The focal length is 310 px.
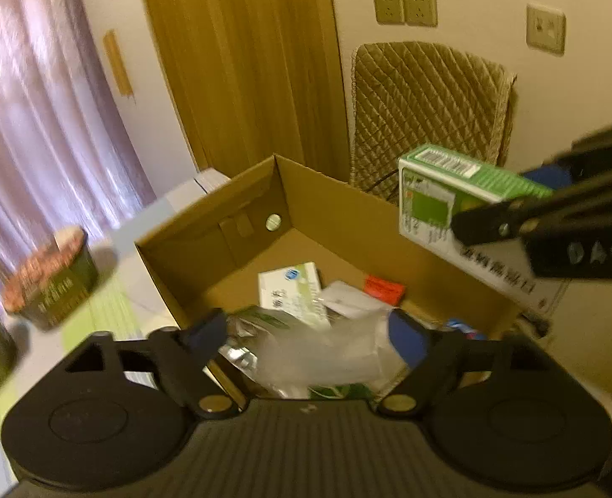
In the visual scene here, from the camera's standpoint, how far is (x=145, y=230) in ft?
1.791

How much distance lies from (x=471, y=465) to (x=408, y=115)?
766mm

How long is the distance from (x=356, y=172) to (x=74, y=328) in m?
0.807

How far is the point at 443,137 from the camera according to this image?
2.099 feet

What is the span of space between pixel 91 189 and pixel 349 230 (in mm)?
1333

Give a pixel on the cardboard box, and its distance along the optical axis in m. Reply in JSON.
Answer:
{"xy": [349, 220], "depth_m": 0.355}

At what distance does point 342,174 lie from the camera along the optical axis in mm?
1035

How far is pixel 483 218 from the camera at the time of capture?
0.128 metres

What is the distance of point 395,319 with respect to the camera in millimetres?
126

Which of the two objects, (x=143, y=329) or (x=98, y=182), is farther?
(x=98, y=182)

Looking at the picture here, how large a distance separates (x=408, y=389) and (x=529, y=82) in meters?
0.699

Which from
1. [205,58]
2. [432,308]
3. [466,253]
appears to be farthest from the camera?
[205,58]

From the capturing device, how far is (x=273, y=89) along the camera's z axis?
0.692m

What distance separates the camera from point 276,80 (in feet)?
2.242

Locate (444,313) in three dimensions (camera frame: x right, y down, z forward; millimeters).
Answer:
(151, 71, 315)

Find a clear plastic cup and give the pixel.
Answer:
(327, 357)

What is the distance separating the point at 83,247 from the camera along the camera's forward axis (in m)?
0.414

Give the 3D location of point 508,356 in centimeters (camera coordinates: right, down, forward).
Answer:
(5.7, 3.1, 7.2)

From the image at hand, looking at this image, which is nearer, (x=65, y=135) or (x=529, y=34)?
(x=529, y=34)
